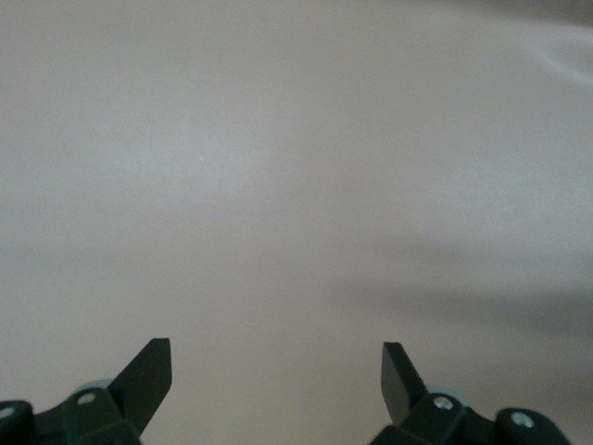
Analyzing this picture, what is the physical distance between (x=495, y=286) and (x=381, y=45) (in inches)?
17.25

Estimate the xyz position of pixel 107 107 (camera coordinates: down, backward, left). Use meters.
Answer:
(-0.201, -0.598, 0.322)

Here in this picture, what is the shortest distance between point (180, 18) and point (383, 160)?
1.337 ft

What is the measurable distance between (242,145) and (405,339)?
42.5cm

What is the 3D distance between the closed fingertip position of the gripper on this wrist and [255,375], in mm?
495

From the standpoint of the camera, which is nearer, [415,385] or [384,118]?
[415,385]

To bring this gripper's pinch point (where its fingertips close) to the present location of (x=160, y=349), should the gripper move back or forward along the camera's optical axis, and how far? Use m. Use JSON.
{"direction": "back", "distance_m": 0.025}

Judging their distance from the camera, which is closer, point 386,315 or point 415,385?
point 415,385

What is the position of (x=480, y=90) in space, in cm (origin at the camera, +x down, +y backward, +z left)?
(-22.0, -57.7, -29.3)

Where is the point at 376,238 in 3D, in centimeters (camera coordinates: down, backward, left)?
(2.0, -59.6, -12.8)

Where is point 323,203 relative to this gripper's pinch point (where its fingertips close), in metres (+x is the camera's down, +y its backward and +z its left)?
(-0.100, -0.432, -0.051)

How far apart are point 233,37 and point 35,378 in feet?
2.237

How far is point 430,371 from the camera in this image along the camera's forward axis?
0.604m

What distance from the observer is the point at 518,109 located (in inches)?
22.71

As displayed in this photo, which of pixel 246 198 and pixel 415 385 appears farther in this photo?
pixel 246 198

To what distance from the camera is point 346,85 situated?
0.583 metres

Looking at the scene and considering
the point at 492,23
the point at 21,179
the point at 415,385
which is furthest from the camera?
the point at 21,179

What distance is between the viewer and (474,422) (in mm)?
103

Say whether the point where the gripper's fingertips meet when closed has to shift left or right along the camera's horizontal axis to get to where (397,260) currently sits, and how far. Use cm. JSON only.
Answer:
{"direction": "right", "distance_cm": 17.4}

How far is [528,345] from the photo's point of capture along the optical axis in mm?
597

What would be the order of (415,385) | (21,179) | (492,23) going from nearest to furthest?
1. (415,385)
2. (492,23)
3. (21,179)

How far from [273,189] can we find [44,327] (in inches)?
18.54

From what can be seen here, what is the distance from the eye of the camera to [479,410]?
1.982 ft

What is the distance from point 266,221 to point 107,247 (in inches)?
10.98

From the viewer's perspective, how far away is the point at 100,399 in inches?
4.09

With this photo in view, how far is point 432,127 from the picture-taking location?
0.583 meters

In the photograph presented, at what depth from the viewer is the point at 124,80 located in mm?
595
